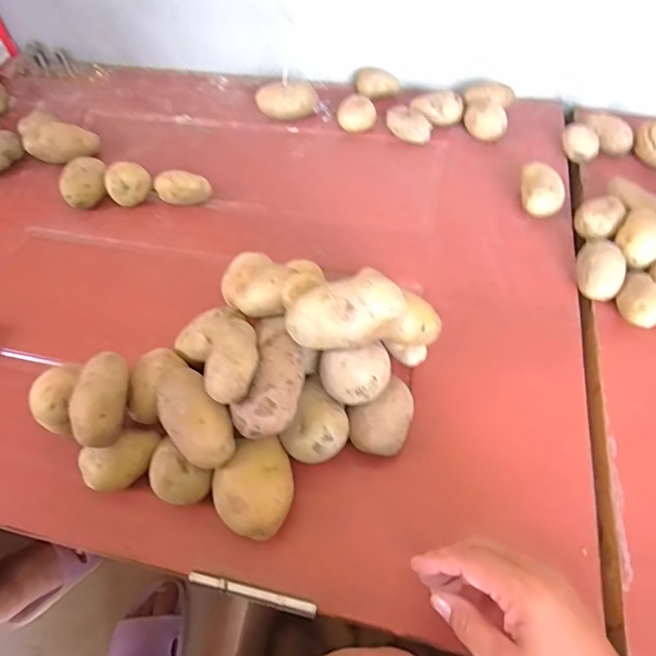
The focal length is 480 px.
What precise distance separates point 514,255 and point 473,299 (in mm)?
86

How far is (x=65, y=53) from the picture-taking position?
0.886 meters

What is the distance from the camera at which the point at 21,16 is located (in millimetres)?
863

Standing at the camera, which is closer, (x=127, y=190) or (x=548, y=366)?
(x=548, y=366)

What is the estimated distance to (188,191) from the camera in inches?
24.54

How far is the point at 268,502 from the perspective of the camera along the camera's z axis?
1.245 ft

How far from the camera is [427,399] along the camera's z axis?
0.477 metres

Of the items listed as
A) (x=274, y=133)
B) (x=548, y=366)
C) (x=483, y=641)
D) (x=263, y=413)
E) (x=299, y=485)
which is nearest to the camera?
(x=483, y=641)

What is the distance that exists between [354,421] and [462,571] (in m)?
0.155

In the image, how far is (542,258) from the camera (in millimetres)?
571

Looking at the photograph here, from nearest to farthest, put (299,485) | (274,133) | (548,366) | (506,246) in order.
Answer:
(299,485)
(548,366)
(506,246)
(274,133)

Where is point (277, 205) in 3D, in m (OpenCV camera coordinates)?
(-0.070, -0.167, 0.653)

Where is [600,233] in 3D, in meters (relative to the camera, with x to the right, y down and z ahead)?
(0.321, -0.112, 0.565)

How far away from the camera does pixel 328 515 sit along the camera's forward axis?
0.410m

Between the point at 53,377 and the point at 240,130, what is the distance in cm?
48.6

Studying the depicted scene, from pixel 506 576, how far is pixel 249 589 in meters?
0.199

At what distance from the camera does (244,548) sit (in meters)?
0.394

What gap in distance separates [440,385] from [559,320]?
0.154 metres

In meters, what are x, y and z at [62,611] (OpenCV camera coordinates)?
(-0.403, 0.430, 0.725)

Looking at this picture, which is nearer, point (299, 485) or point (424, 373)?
point (299, 485)

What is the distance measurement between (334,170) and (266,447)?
1.458 feet

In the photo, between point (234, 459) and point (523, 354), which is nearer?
point (234, 459)

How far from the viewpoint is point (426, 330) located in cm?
42.8
